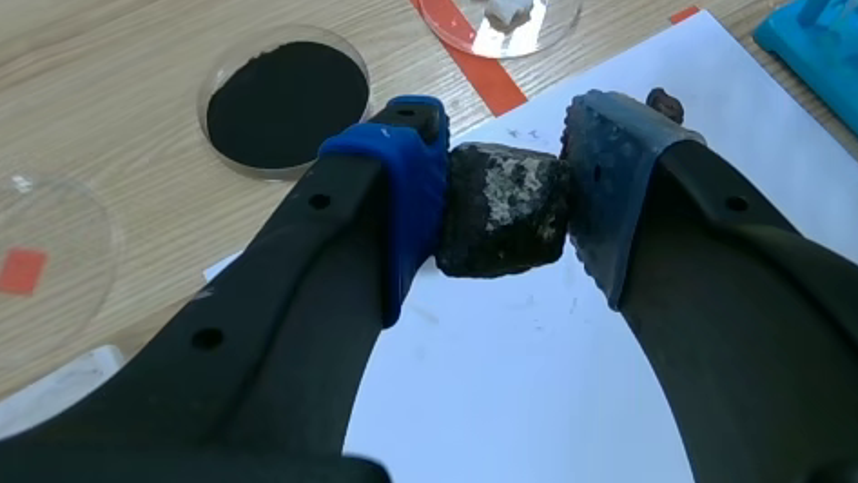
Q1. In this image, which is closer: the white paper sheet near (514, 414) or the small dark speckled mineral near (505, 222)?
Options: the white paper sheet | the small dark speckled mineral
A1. the small dark speckled mineral

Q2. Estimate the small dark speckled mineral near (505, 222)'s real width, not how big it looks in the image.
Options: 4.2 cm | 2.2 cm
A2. 2.2 cm

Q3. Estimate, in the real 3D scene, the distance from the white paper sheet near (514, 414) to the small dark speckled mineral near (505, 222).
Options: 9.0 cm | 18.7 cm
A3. 18.7 cm

